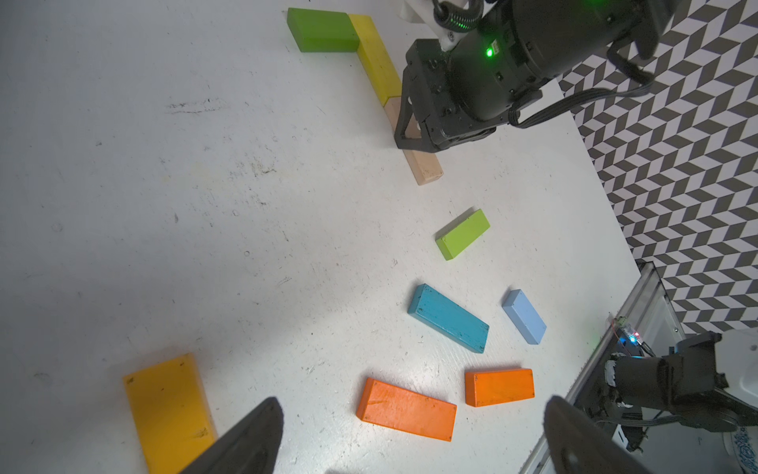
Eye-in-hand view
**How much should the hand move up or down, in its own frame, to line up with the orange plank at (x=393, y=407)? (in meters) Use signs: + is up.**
-0.116

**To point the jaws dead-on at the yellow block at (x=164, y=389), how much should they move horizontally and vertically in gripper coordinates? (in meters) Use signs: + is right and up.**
(-0.135, -0.046)

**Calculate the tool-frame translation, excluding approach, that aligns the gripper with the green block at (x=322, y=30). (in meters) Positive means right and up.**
(-0.075, 0.151)

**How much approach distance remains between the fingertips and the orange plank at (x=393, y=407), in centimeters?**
7.8

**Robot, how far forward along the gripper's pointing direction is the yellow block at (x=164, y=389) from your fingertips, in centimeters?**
4.0

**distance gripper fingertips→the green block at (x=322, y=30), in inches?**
12.1

